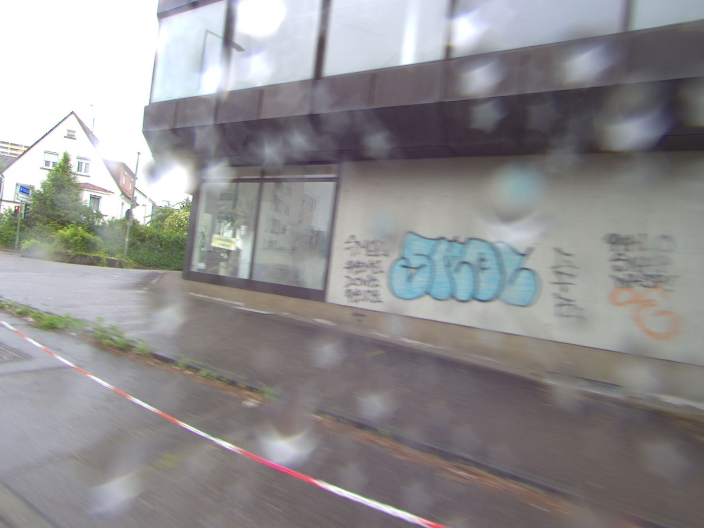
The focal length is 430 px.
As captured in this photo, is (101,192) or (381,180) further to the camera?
(101,192)

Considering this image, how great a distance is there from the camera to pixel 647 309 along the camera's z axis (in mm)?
6513

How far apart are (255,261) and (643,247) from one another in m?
7.62

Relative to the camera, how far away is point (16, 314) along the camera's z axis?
7175 millimetres

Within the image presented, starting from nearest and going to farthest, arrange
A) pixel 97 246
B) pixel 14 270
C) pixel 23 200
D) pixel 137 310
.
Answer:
pixel 137 310 < pixel 14 270 < pixel 97 246 < pixel 23 200

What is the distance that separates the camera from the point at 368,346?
25.4ft

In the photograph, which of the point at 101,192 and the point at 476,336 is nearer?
the point at 476,336

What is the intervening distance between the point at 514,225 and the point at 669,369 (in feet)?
9.87

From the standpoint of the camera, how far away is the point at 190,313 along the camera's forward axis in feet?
27.8

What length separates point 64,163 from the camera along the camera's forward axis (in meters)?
32.7

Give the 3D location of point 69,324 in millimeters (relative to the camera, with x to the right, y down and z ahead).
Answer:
(-4305, 885, 6503)

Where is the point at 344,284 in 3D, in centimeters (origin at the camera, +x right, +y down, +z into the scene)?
(-15, 41, 903)

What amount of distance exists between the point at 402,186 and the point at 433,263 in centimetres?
162

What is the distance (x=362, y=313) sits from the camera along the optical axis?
28.8 ft

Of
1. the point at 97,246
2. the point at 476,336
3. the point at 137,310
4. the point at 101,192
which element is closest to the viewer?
the point at 476,336

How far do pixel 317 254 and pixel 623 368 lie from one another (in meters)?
7.15

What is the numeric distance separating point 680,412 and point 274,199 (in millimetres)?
8725

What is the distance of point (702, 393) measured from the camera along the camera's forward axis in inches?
241

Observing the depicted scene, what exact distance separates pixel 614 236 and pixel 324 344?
190 inches

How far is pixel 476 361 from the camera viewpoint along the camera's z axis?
24.6 ft

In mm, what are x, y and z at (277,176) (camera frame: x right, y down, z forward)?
(-1846, -2092, 10833)

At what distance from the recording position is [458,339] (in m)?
7.79

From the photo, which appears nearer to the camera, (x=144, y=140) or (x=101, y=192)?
(x=144, y=140)
